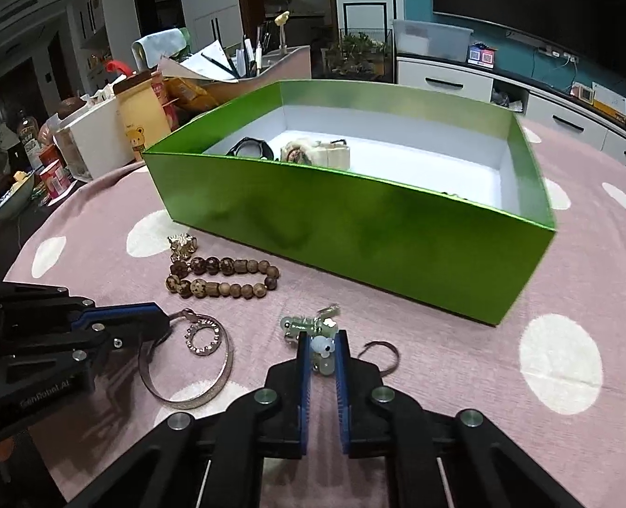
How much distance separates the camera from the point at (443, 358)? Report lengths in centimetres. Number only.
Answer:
13.1
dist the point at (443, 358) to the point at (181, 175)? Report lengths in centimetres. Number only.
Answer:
20.4
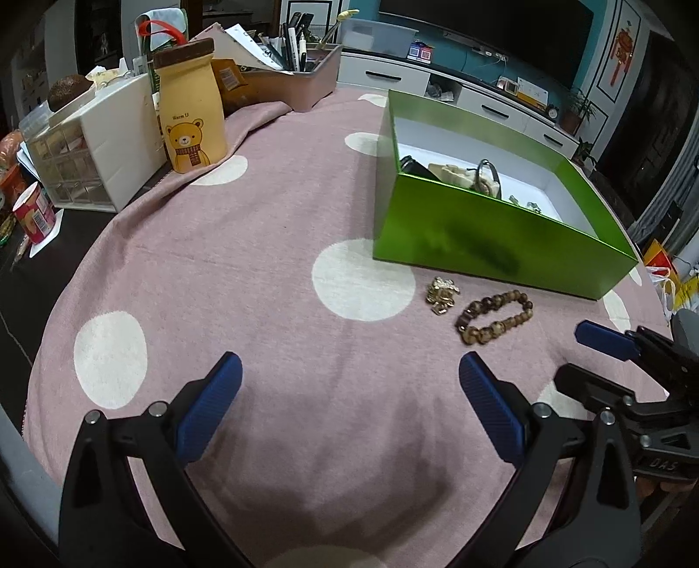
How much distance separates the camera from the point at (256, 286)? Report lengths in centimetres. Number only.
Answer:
16.7
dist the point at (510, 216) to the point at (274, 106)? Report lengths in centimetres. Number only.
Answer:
32.8
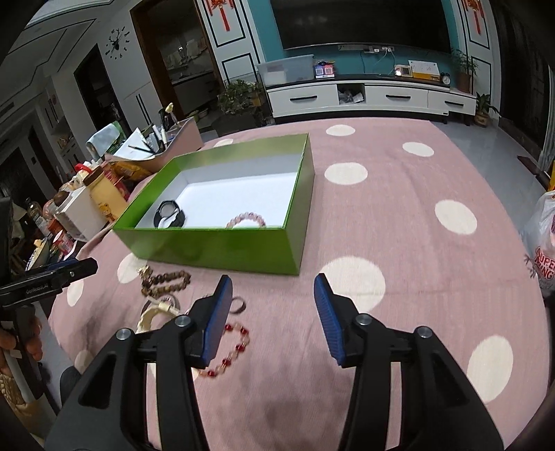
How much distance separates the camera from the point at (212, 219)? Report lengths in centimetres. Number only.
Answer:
32.6
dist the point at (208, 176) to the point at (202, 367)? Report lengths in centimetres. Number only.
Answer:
39.3
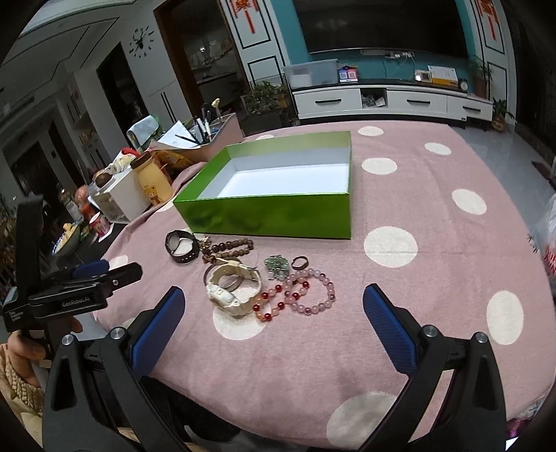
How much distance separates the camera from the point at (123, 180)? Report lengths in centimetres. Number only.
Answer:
44.4
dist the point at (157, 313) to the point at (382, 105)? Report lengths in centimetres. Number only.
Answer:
207.3
